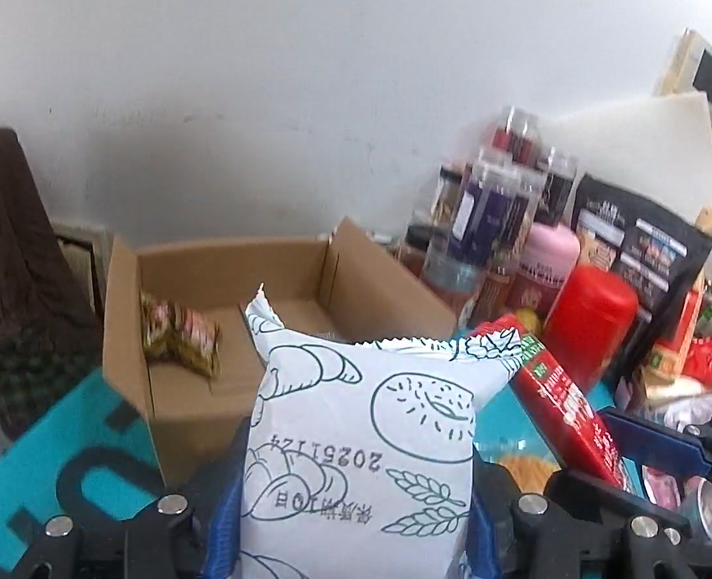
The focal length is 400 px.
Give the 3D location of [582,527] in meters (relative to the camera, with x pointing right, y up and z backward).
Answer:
(0.050, -0.051, -0.065)

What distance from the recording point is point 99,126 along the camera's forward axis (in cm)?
67.5

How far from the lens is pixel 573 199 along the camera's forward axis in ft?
1.80

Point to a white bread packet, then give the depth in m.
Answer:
(363, 468), 0.080 m

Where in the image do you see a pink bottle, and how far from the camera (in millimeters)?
(545, 260), 498 millimeters

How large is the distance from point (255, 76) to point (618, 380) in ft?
2.41

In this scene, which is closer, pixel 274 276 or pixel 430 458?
pixel 430 458

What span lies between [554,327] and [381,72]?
0.45 metres

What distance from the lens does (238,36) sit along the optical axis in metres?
0.56

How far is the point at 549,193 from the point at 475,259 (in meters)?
0.16

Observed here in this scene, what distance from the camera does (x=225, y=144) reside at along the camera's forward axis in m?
0.66

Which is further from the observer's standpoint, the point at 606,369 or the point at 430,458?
the point at 606,369

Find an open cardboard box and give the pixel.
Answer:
(263, 390)

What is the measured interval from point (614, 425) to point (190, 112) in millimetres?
755

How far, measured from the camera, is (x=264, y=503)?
0.08 meters

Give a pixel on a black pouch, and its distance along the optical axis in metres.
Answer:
(643, 260), 0.429 metres

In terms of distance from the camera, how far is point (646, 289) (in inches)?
16.72

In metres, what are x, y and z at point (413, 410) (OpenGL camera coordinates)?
(0.013, -0.027, -0.088)

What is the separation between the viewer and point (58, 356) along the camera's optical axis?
639 mm

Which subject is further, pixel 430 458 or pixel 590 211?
pixel 590 211

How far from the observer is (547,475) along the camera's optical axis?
0.30m

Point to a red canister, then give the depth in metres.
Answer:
(591, 325), 0.403 metres
